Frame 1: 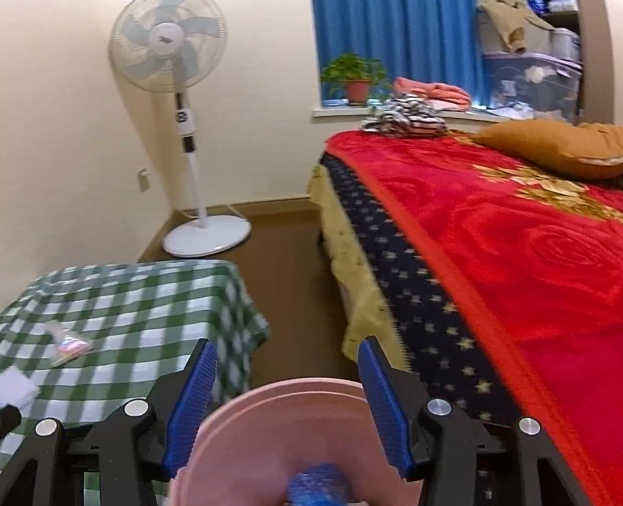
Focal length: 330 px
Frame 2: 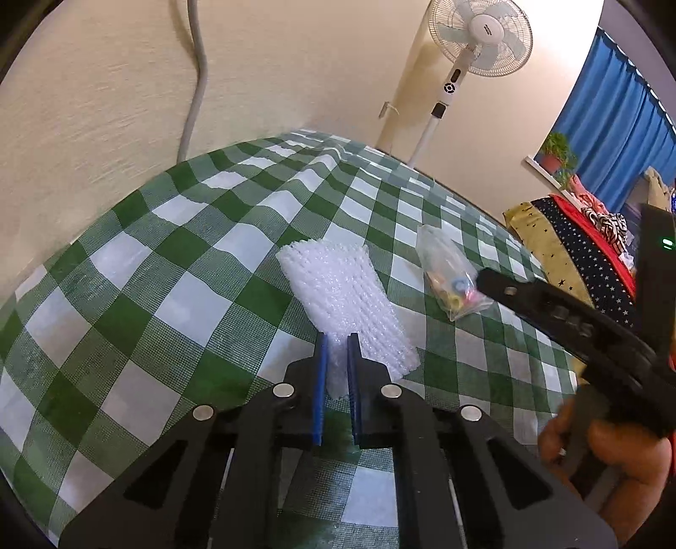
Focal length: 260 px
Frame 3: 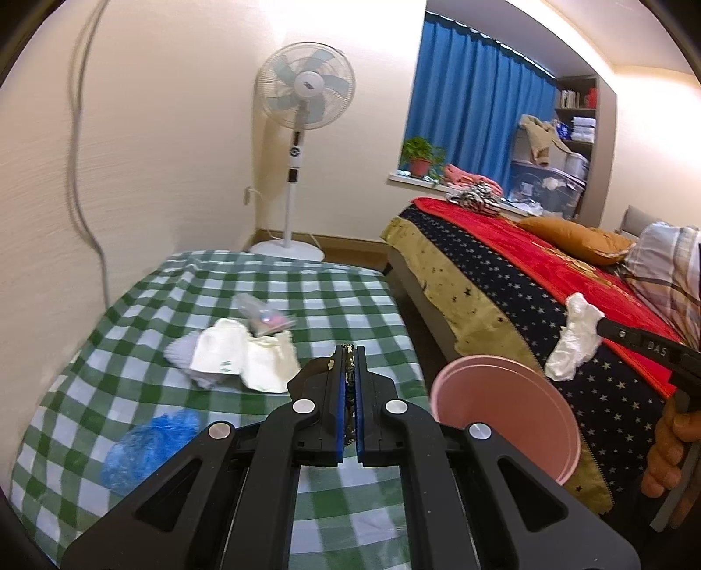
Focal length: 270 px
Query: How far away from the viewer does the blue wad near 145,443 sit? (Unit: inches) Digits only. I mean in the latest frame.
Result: 6.4
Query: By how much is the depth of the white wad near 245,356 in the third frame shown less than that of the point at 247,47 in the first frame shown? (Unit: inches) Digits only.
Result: 36.6
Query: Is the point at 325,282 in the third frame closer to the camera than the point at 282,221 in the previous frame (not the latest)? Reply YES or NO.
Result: NO.
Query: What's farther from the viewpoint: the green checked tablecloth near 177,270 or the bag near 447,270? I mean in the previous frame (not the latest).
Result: bag
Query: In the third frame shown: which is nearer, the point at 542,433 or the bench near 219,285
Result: point at 542,433
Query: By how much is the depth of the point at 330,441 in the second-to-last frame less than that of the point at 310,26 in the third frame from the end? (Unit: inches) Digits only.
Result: 43.6
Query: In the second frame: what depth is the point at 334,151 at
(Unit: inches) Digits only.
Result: 12.4
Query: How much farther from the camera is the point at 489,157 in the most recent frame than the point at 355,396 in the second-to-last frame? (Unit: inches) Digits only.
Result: 77.2
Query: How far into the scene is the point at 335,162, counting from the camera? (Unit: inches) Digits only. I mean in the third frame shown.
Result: 55.2
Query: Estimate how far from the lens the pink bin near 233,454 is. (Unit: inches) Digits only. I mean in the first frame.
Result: 11.6
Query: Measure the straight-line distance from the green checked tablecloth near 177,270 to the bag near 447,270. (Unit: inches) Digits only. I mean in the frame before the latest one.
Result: 7.6
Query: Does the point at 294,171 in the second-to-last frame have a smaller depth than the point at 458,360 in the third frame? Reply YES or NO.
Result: YES.
